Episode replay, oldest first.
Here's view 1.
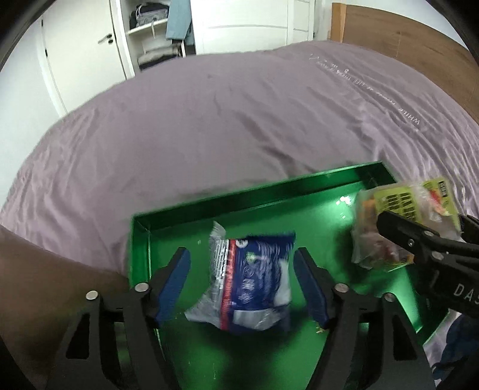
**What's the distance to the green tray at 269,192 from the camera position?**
Its depth is about 182 millimetres.

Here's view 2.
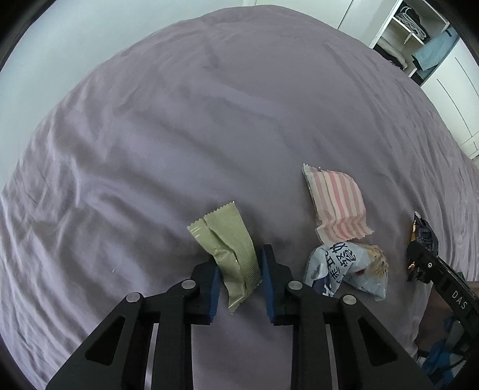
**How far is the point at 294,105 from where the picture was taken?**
I'd say 141 millimetres.

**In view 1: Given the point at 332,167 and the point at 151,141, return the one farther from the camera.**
It's the point at 151,141.

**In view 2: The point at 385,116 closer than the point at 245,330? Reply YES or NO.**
NO

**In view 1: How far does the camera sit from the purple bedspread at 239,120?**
About 263 millimetres from the camera.

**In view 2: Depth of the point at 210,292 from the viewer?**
I'd estimate 78 millimetres.

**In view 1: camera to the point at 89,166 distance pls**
The camera is 241 millimetres from the point at 89,166.

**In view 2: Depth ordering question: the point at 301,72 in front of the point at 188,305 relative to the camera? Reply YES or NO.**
NO

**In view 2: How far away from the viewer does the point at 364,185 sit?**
124 millimetres from the camera.

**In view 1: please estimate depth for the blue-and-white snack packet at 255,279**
The blue-and-white snack packet at 255,279 sits about 113 millimetres away.

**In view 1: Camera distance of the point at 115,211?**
The camera is 189 millimetres from the point at 115,211.

